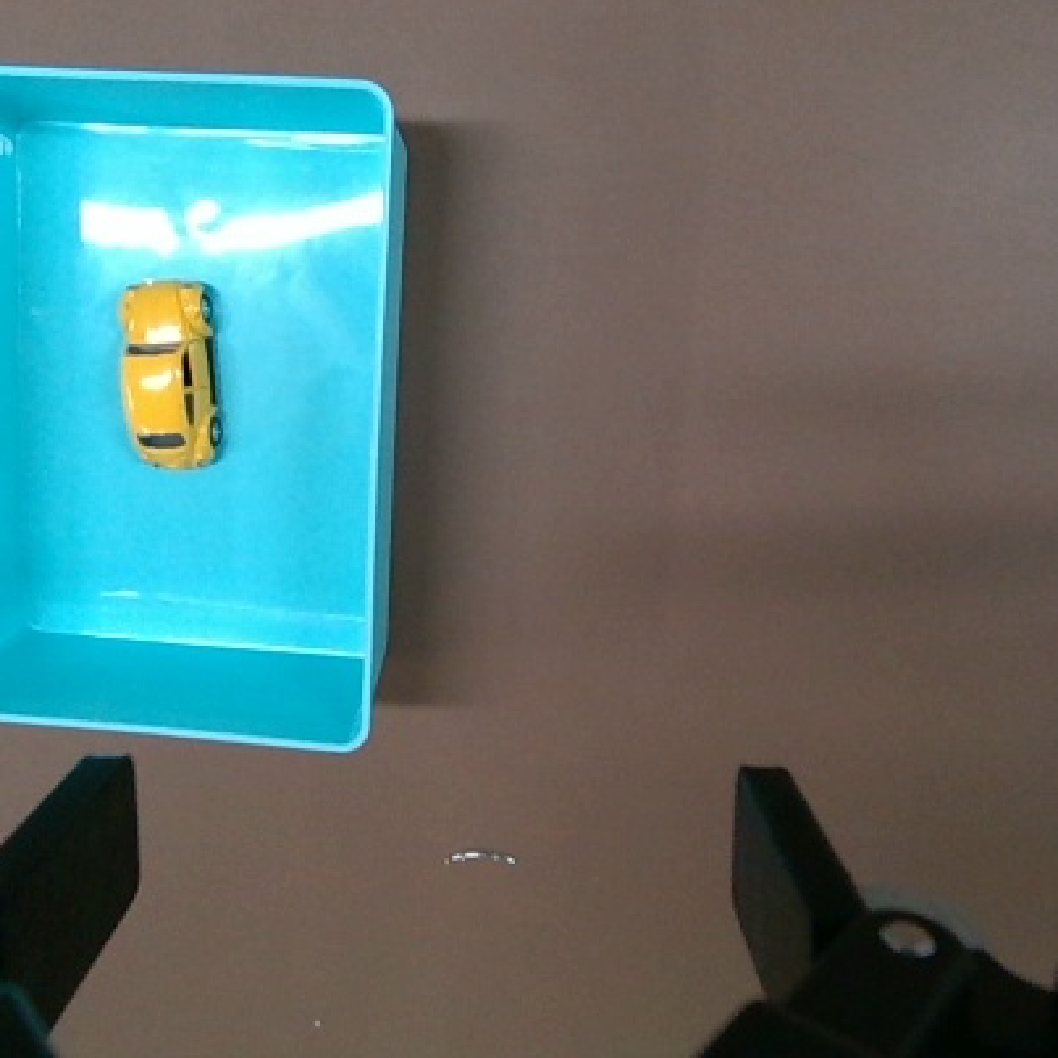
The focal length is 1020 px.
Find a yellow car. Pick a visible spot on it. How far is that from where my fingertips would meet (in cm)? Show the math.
Where the fingertips would meet: at (438, 824), depth ≈ 16.4 cm
Yellow car: at (169, 389), depth ≈ 54.8 cm
Ahead = object depth - fingertip depth = 54.8 - 16.4 = 38.4 cm
Right of the fingertips ≈ -16.9 cm
Down from the fingertips ≈ -8.9 cm
Straight-line distance = sqrt(ahead^2 + right^2 + down^2) = sqrt(38.4^2 + (-16.9)^2 + (-8.9)^2) = 42.9 cm
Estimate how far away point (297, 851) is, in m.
0.624
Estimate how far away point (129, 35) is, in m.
0.557
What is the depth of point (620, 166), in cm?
55.1
